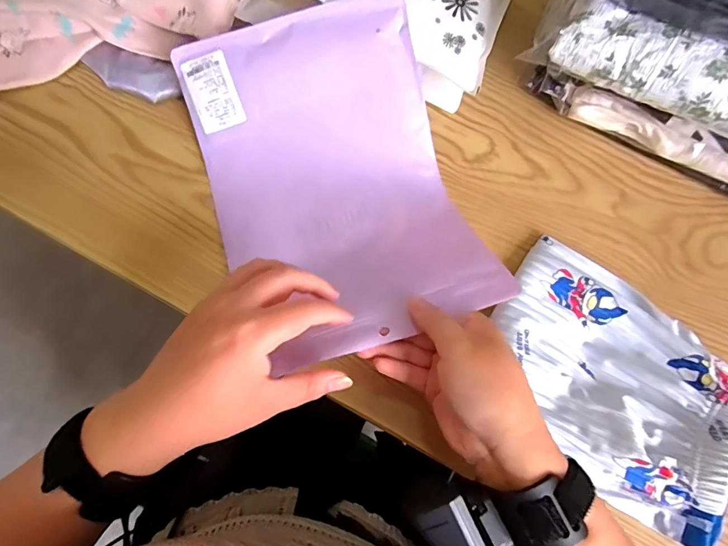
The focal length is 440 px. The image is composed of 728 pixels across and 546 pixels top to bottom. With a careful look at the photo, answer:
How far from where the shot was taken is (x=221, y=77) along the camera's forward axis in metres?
0.381

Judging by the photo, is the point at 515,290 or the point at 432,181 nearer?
the point at 515,290

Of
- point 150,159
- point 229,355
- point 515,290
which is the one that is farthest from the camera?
point 150,159

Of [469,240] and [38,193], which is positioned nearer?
[469,240]

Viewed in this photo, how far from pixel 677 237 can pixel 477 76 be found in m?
0.230

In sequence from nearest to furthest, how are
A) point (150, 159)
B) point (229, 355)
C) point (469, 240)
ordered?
point (229, 355), point (469, 240), point (150, 159)

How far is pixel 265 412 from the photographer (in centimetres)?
24.9

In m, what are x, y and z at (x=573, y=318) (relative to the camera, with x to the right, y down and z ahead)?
(0.168, 0.037, 0.363)

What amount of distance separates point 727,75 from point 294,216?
331mm

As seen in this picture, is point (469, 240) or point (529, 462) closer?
point (529, 462)

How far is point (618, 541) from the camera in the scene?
23.6 cm

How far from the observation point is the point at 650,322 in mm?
347

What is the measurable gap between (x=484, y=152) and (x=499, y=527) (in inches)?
12.41

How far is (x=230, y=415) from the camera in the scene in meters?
0.239

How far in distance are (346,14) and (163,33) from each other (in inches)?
7.13

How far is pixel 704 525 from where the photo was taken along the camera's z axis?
306 millimetres

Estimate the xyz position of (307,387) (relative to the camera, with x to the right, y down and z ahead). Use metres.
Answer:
(-0.035, 0.069, 0.258)

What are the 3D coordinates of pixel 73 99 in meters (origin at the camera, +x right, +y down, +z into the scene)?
(-0.279, -0.166, 0.412)

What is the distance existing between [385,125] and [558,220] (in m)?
0.176

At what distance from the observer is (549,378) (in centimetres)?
33.2

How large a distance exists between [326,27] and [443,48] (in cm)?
10.2

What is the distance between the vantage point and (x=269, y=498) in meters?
0.415

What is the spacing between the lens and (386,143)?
40.0cm
